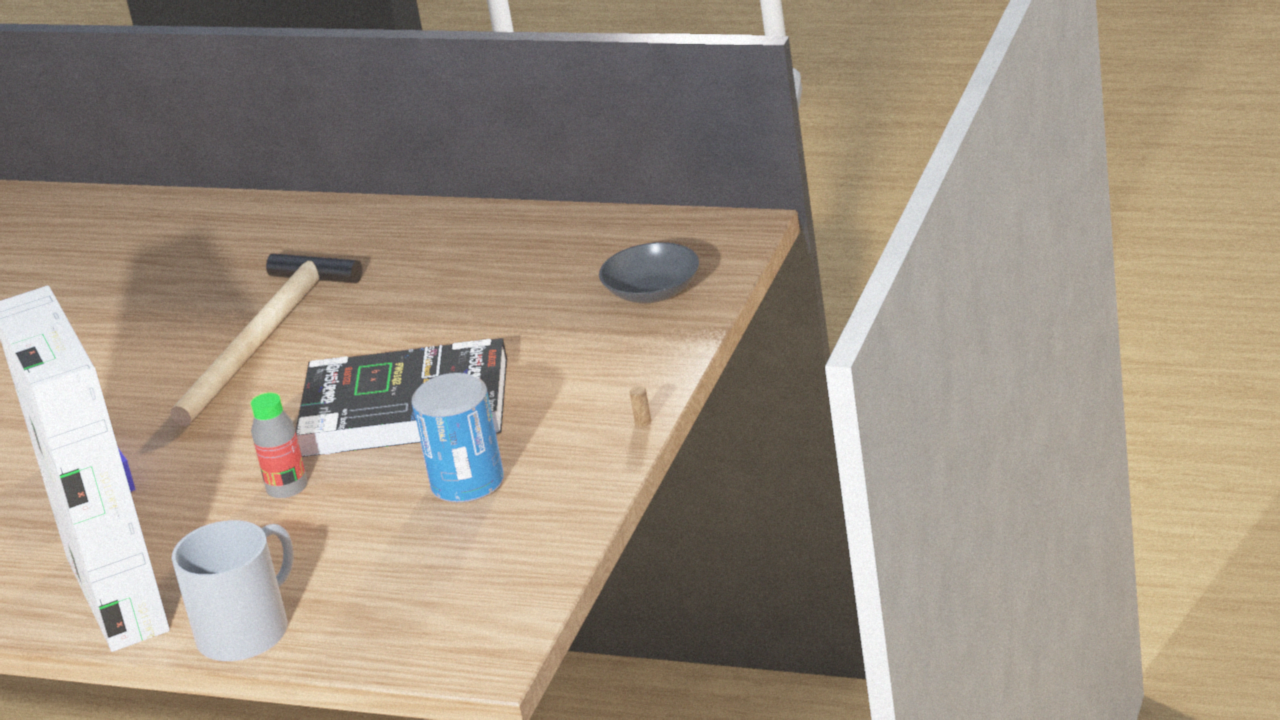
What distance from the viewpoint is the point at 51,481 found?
2.766 m

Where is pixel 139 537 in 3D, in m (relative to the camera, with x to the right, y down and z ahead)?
(-0.464, 0.165, 2.720)

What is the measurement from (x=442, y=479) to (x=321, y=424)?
189mm

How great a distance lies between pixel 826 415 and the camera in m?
3.440

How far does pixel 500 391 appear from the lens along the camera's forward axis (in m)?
3.038

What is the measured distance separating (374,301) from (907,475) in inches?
38.31

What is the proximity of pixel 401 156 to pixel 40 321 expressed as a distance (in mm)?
802

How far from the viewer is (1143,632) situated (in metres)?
3.642

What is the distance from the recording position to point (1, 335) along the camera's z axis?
9.020 feet

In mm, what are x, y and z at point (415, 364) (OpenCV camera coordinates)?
(-236, 5, 3077)

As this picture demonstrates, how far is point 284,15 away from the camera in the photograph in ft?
16.184

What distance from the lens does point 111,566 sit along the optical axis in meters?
2.721

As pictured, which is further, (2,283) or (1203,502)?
(1203,502)

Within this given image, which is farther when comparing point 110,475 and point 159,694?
point 159,694

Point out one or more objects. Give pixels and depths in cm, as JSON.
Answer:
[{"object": "cylinder", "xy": [640, 406], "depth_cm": 294.8}, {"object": "can", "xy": [458, 437], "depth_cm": 284.7}]

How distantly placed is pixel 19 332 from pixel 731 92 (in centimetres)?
90.5

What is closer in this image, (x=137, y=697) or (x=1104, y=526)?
(x=1104, y=526)

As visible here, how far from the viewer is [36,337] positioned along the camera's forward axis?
105.74 inches
